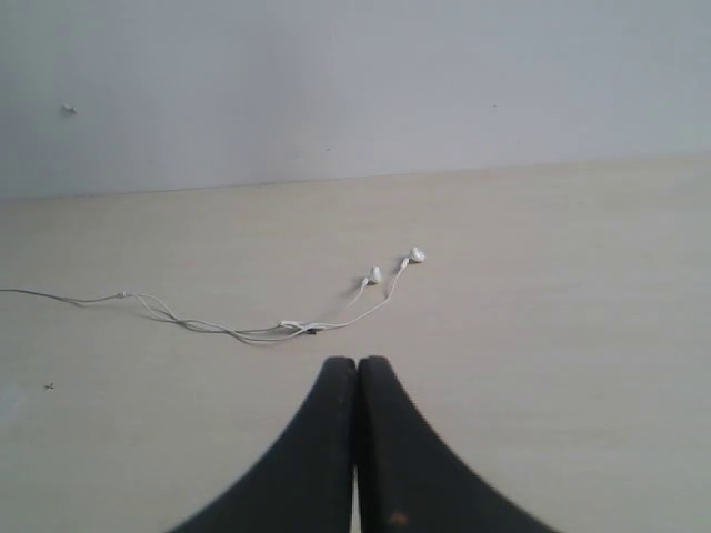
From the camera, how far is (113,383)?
0.454 metres

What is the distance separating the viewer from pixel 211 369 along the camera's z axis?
0.455m

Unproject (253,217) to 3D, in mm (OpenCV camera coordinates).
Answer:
(-127, -35, 698)

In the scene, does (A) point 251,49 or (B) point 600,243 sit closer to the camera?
(B) point 600,243

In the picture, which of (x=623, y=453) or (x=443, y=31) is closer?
(x=623, y=453)

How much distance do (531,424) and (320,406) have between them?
0.316 metres

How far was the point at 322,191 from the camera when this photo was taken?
745 mm

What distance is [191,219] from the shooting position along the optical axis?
715 mm

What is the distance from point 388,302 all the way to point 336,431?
0.421m

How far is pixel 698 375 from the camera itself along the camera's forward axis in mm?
389

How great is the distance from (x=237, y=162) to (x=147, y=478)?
0.486m

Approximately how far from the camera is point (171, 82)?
71.5 cm

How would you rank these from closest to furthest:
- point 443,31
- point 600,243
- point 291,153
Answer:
point 600,243 < point 443,31 < point 291,153

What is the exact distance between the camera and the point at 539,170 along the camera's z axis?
2.366ft

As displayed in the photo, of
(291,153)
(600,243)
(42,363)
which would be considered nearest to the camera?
(42,363)

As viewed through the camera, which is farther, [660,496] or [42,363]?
[42,363]

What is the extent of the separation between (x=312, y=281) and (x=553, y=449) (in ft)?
0.914

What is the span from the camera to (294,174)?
0.777 m

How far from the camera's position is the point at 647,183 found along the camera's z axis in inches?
25.66

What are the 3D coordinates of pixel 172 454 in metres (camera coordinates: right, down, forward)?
(-0.126, 0.146, 0.383)

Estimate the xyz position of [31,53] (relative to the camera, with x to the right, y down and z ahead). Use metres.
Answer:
(-0.409, -0.243, 0.702)

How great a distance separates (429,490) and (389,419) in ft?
0.065

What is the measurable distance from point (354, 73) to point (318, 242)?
22.9 cm
